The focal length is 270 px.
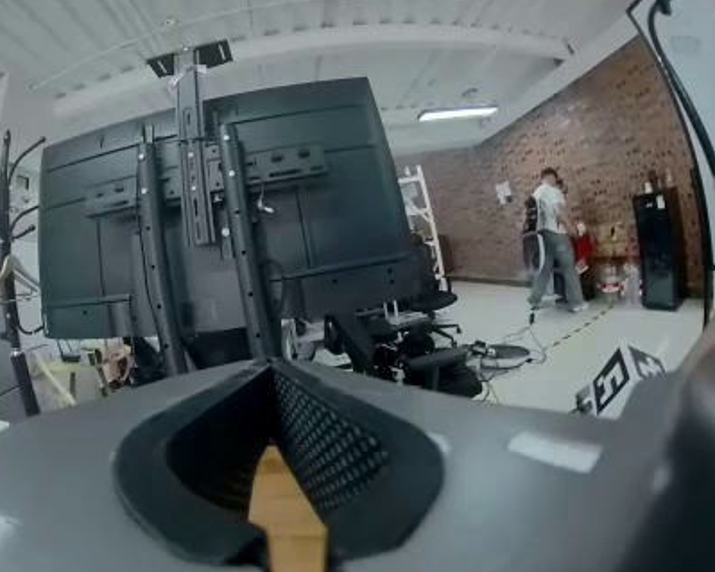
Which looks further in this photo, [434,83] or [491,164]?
[491,164]

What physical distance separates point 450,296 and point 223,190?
259.5cm

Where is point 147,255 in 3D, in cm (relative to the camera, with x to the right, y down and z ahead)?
(-43.5, -5.0, 45.4)

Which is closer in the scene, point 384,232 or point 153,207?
point 153,207

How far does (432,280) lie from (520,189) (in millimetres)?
1984

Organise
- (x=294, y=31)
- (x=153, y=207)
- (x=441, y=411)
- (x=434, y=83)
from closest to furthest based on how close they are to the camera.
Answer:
(x=441, y=411)
(x=153, y=207)
(x=294, y=31)
(x=434, y=83)

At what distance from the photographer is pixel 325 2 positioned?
4.173ft

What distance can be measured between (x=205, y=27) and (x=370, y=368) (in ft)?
7.725

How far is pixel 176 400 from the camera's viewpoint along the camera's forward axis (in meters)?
0.073

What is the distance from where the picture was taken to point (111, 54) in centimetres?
93.9

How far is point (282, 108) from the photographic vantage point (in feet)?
2.066

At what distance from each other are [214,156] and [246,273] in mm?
292

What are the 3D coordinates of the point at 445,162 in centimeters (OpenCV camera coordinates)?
(148.5, -189.6, 413.0)

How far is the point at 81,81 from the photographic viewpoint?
3.258 ft

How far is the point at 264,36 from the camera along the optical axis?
1.416 metres

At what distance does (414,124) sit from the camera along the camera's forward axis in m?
3.456

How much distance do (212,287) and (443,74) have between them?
10.884ft

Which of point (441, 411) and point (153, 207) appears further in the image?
point (153, 207)

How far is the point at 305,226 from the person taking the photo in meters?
0.661

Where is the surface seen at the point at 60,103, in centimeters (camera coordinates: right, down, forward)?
(-240.4, -147.1, 100.9)

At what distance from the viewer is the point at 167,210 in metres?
0.527

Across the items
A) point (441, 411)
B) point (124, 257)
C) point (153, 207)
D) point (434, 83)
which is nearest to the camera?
point (441, 411)

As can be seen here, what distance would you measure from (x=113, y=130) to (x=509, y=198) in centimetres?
440.9
